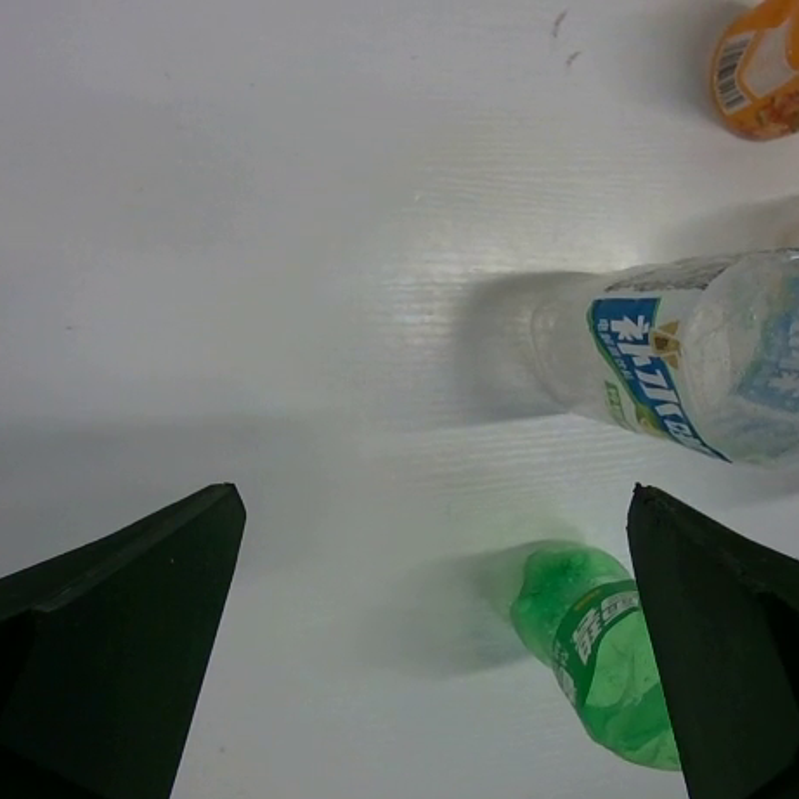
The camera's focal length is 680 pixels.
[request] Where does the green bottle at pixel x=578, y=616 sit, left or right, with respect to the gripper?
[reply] right
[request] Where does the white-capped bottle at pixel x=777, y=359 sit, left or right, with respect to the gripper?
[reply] right
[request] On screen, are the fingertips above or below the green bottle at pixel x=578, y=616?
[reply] above
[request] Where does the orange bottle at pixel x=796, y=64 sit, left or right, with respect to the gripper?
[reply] right
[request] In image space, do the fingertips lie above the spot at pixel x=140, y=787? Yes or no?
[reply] yes
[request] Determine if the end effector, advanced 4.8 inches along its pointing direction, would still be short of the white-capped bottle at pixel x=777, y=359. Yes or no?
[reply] no
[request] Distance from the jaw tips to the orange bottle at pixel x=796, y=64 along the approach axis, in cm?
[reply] about 22.1 centimeters
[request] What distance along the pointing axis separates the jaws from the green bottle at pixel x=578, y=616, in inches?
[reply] about 1.4 inches
